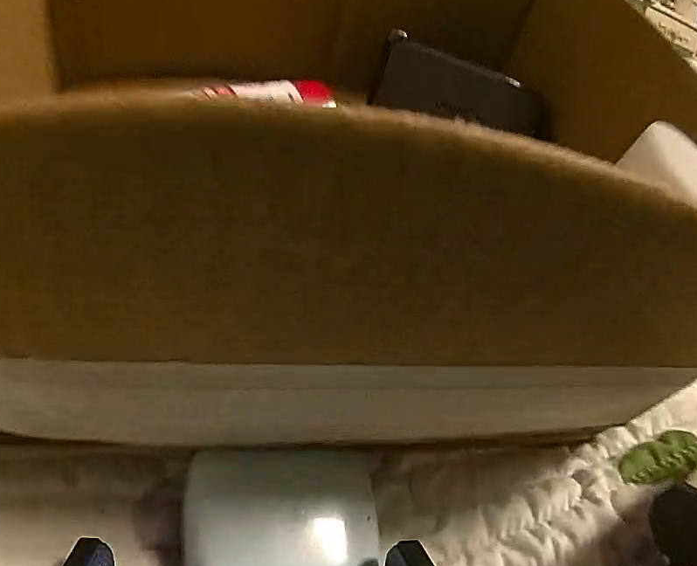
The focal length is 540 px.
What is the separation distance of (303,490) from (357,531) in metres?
0.02

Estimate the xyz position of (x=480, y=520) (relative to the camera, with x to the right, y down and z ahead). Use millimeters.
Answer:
(39, 63, 136)

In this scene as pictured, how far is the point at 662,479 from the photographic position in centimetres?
14.5

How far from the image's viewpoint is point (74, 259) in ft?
0.19

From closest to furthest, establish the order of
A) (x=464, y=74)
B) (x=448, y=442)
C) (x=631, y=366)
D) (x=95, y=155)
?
(x=95, y=155), (x=631, y=366), (x=448, y=442), (x=464, y=74)

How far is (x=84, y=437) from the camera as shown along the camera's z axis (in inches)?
3.95

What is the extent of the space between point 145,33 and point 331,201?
0.652 ft

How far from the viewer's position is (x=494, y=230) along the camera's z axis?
0.06 metres

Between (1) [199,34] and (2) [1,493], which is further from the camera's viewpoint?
(1) [199,34]

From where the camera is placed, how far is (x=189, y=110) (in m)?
0.05

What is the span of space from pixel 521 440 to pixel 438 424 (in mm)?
42

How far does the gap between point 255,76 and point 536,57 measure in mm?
127

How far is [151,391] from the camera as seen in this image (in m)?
0.09

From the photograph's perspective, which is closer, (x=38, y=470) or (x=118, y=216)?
(x=118, y=216)

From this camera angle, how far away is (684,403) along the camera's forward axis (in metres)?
0.16

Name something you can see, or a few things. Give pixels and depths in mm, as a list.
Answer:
- cardboard box (267, 270): 65 mm
- pale blue rounded case (280, 541): 107 mm

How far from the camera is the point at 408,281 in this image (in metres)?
0.07

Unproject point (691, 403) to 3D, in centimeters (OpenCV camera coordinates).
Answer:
(12.6, 3.3, 16.3)
